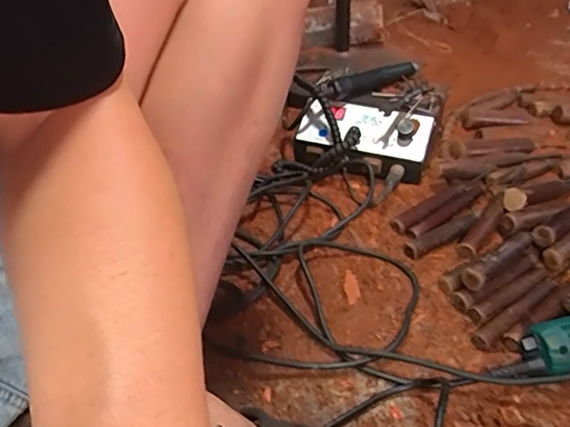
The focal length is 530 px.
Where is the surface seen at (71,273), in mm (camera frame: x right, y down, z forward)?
(-73, 21, 181)

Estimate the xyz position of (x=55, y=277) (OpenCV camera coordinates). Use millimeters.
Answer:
(-79, 23, 183)

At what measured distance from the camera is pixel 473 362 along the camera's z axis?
1.599ft

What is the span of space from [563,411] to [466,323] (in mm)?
117

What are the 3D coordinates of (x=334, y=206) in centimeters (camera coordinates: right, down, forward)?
(6.3, -0.8, 67.3)

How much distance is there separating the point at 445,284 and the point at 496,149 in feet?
0.993

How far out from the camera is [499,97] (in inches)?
34.93

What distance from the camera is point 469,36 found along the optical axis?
3.906 ft

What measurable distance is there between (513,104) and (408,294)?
471 mm

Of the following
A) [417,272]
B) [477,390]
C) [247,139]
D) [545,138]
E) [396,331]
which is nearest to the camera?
[247,139]

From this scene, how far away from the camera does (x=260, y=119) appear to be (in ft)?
1.219

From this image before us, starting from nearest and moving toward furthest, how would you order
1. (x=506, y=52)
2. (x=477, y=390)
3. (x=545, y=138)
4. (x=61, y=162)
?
1. (x=61, y=162)
2. (x=477, y=390)
3. (x=545, y=138)
4. (x=506, y=52)

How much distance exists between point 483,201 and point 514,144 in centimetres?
13.9

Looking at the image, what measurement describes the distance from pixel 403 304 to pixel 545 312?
138mm

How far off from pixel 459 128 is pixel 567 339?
1.463ft

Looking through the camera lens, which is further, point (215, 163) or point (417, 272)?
point (417, 272)

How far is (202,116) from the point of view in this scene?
341 millimetres

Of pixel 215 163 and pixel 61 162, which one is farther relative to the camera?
pixel 215 163

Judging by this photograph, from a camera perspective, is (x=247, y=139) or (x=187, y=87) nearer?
(x=187, y=87)

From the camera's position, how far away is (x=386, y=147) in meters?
0.707

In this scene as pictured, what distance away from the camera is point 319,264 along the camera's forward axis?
23.88 inches

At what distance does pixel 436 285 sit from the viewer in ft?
1.820

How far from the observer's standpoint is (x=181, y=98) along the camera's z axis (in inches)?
13.12
